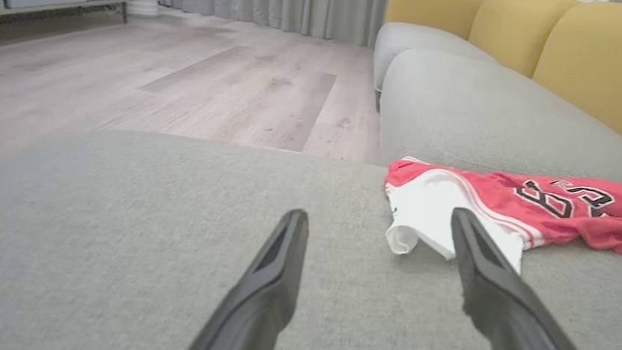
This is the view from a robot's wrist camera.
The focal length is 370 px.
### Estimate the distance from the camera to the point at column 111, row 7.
2.8 m

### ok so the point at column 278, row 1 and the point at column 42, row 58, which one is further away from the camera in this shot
The point at column 278, row 1

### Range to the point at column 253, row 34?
3.0 m

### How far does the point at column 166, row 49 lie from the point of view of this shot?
2.2 m

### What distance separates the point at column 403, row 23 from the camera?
2.4 m

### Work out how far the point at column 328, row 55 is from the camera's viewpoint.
2.8 m

